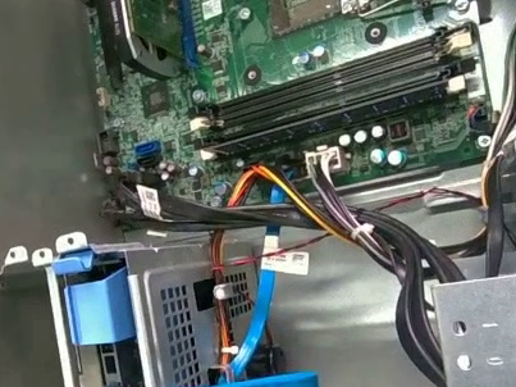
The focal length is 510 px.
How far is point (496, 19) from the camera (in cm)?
26.5
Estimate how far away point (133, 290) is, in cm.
21.9
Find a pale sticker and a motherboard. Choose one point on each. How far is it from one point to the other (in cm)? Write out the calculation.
Pale sticker: pixel (211, 8), depth ≈ 33.3 cm
Motherboard: pixel (237, 59), depth ≈ 32.7 cm
Difference across the image ≈ 4.0 cm
Depth difference = 33.3 − 32.7 = 0.6 cm
Straight-line distance = √(difference across the image² + depth difference²) = √(4.0² + 0.6²) = 4.0 cm
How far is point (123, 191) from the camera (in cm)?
30.3
